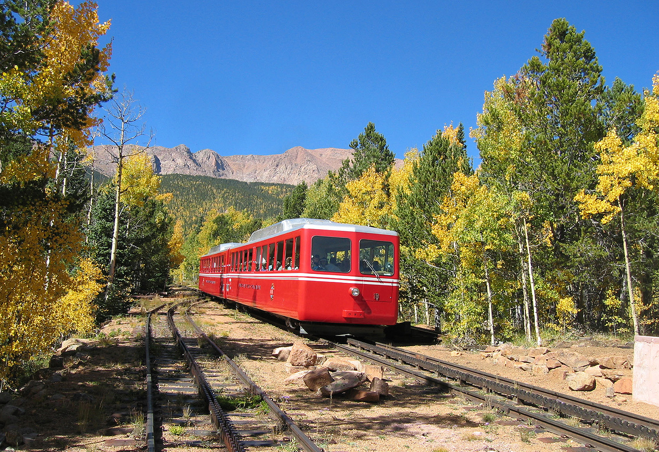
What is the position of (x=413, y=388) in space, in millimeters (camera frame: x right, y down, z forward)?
(1347, 2605, 7586)

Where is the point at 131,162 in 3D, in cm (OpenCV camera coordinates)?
(-1054, -340, 2519)

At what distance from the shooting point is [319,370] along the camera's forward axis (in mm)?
7406

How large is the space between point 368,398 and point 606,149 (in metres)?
14.7

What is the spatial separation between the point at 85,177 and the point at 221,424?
2959 cm

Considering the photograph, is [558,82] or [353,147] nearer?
[558,82]

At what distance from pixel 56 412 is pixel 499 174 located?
16549 millimetres

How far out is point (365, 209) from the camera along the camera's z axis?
94.0 ft

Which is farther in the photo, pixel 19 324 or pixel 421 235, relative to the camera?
pixel 421 235

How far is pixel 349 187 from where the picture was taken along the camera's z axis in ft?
101

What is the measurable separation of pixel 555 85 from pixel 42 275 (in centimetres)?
1735

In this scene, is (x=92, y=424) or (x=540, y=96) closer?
(x=92, y=424)

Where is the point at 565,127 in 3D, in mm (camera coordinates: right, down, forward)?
(8781, -3668, 17625)

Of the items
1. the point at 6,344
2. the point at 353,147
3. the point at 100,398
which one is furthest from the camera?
the point at 353,147

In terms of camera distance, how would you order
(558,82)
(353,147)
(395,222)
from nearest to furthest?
(558,82), (395,222), (353,147)

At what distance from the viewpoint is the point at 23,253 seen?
764 cm

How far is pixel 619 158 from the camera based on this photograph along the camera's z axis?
45.8 feet

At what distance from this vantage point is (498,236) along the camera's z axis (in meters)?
13.2

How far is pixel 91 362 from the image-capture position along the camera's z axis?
30.8ft

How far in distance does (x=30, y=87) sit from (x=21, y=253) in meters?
3.16

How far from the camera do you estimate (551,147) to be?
17.5 meters

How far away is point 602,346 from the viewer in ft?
42.8

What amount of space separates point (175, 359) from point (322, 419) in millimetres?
5291
